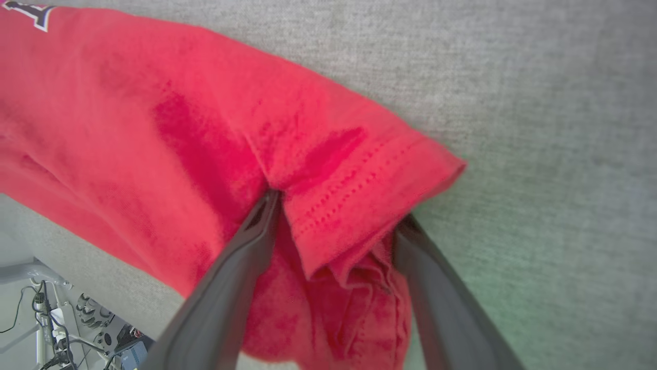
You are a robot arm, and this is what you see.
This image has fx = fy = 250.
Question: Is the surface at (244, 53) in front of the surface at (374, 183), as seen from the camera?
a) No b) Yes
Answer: a) No

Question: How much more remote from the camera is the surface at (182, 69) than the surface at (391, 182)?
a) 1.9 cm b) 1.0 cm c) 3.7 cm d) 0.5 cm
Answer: c) 3.7 cm

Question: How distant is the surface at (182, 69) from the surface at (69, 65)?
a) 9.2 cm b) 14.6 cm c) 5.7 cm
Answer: a) 9.2 cm

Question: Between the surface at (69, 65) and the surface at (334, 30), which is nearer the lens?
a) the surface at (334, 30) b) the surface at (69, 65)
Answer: a) the surface at (334, 30)

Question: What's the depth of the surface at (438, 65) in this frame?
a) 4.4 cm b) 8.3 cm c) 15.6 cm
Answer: b) 8.3 cm

